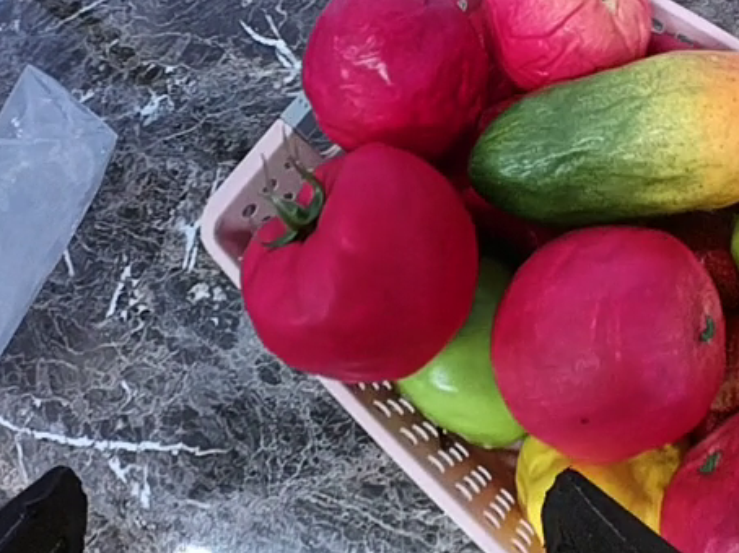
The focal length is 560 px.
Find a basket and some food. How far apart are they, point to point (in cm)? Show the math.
Basket: at (459, 472), depth: about 19.4 cm
Food: at (362, 267), depth: about 15.1 cm
Gap in the image plane: about 9.3 cm
Depth gap = 19.4 - 15.1 = 4.3 cm
Total distance = sqrt(gap in the image plane^2 + depth gap^2) = sqrt(9.3^2 + 4.3^2) = 10.2 cm
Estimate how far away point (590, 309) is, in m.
0.141
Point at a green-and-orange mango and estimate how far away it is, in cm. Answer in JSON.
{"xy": [640, 135], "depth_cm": 14.0}
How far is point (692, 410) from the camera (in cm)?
12.9
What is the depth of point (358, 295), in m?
0.151
